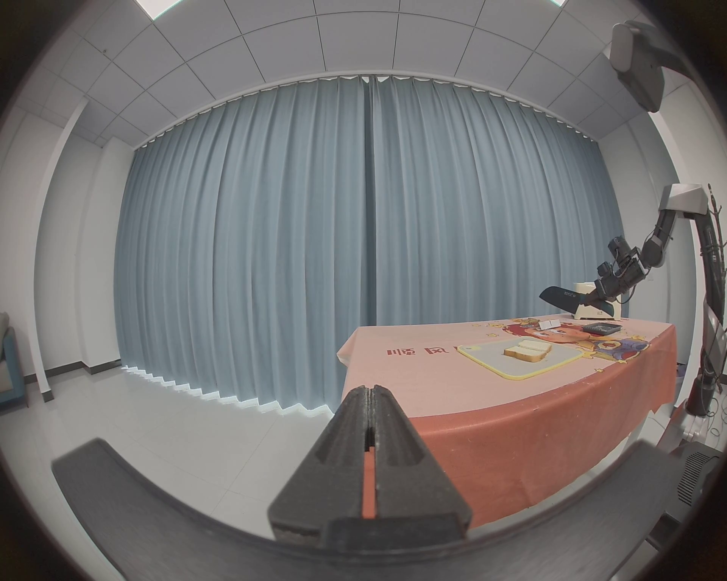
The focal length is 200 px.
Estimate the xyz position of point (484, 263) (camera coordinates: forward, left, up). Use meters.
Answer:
(1.255, -0.843, 0.186)

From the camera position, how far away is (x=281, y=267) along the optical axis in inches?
51.08

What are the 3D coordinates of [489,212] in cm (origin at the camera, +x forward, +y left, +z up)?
(123.6, -90.8, 56.3)

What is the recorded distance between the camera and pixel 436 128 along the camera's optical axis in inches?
49.59

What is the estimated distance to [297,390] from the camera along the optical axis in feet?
4.436

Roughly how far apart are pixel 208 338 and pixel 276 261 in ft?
2.855

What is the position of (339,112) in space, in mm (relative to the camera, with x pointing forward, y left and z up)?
(1256, 207, 1436)

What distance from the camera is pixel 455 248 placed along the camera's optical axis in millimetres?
1272

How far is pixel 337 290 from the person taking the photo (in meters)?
1.261

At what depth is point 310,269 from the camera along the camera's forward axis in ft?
4.224

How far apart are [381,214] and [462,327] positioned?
87.2 cm

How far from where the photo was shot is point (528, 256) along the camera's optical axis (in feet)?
4.065

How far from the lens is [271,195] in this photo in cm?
127.2

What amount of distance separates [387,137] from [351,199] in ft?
1.980

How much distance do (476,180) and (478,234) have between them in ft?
1.411

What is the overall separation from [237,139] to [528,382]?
2258mm

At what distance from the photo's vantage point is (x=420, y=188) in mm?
1258

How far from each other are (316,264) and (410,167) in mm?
958
